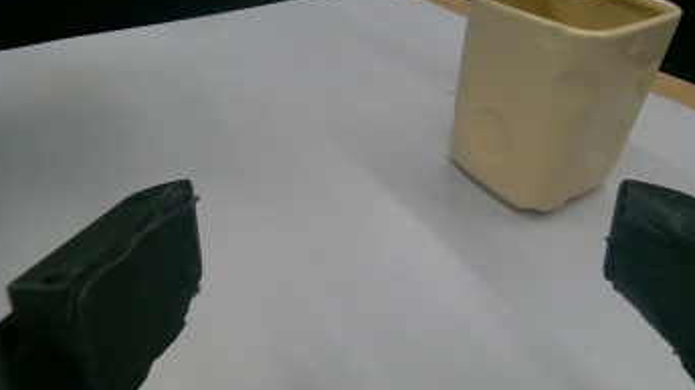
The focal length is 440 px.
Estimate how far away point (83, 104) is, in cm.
35.0
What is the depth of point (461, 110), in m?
0.257
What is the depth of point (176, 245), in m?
0.078
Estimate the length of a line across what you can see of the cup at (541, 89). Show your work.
Real span ≈ 9.8 cm
Edge pixels: (461, 70), (639, 114)
Span in pixels = √((639 - 461)² + (114 - 70)²) = 183 px
